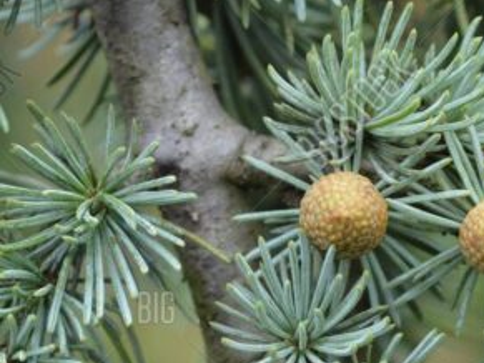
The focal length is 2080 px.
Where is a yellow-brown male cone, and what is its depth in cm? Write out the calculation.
Location: (345, 213)
Edge pixels: (305, 193), (385, 235)
Span in the image = sqrt((385 - 305)^2 + (235 - 193)^2) = 90 px
Physical span ≈ 1.4 cm
Distance = focal length * physical span / span in the image = 2080 * 1.4 / 90 = 32.4 cm
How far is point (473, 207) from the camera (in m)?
0.333
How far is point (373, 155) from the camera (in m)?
0.337
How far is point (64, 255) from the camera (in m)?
0.332
